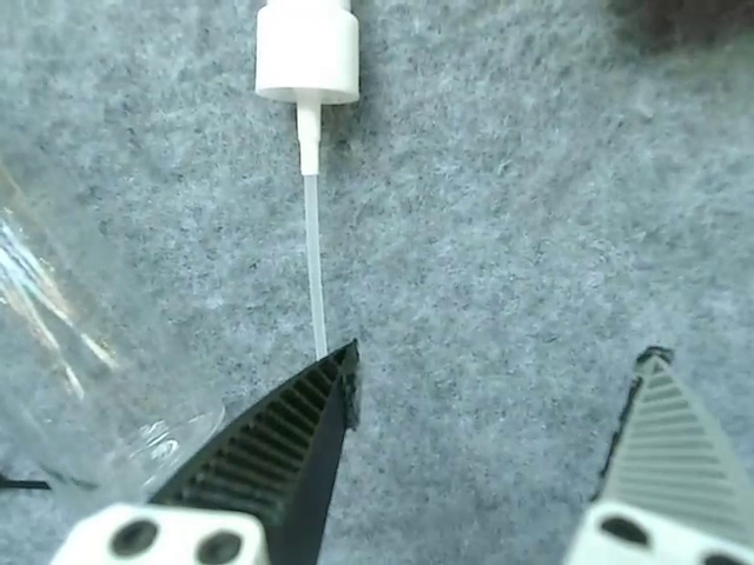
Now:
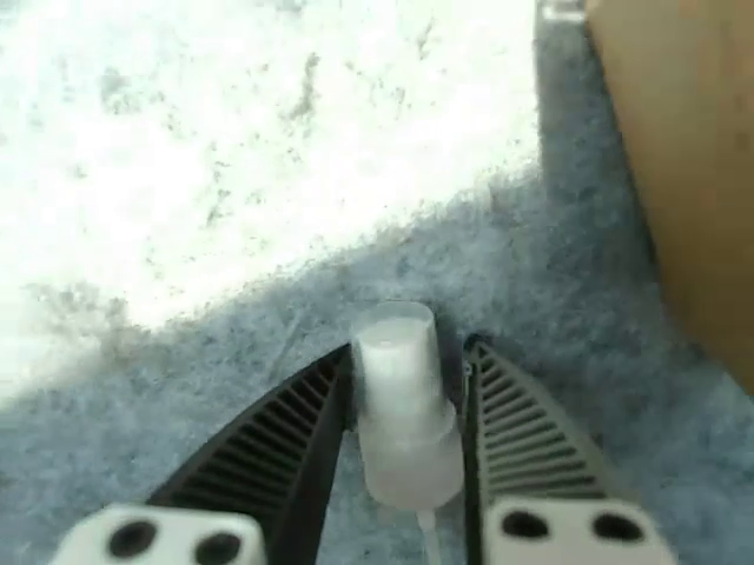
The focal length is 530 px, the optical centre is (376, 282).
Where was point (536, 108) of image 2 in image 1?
out of view
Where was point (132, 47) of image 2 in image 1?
out of view
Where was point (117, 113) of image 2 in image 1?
out of view
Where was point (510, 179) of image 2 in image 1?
out of view
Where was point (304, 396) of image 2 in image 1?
on the gripper
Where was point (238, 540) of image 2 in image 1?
on the gripper
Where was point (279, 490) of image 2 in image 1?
on the gripper
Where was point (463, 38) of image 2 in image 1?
out of view
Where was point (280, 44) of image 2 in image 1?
out of view
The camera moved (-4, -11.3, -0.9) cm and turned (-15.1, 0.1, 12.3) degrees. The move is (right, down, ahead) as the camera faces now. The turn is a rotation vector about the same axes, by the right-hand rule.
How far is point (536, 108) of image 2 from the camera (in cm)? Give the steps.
Match in image 1: out of view, so can't triangulate
Estimated depth ≈ 8.4 cm
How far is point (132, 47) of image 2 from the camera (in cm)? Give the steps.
Match in image 1: out of view, so can't triangulate
Estimated depth ≈ 8.1 cm
